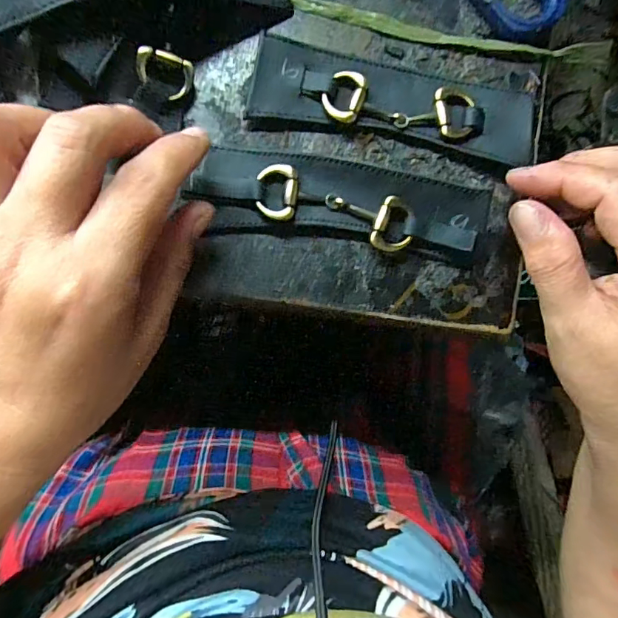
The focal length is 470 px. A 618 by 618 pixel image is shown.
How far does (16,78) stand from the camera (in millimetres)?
187

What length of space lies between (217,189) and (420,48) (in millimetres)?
125

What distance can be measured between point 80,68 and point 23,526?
27.9 centimetres

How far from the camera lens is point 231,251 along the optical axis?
0.220 m

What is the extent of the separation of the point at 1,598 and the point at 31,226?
0.791 feet

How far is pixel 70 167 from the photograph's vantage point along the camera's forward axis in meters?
0.146

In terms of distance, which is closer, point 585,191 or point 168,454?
point 585,191

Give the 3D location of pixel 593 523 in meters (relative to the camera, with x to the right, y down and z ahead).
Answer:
(0.152, 0.114, 0.252)

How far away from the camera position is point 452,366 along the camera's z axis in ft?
1.517

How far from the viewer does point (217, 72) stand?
8.77 inches

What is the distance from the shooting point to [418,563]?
27.3 centimetres

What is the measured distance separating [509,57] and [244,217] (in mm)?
160

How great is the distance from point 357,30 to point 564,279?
0.154 m

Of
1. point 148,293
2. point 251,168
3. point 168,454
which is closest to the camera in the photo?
point 148,293

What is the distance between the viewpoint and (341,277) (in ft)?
0.740

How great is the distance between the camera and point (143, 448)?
0.325 metres

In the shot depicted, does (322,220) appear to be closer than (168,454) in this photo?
Yes

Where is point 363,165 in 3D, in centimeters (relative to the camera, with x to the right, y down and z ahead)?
(2.6, -6.9, 22.8)

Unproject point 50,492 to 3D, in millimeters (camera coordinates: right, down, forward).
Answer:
(-175, 125, 321)

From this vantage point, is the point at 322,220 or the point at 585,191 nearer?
the point at 585,191

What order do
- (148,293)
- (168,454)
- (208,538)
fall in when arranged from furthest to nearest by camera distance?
(168,454)
(208,538)
(148,293)

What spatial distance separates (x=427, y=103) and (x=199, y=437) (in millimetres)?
251

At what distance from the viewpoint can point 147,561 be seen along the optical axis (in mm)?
241
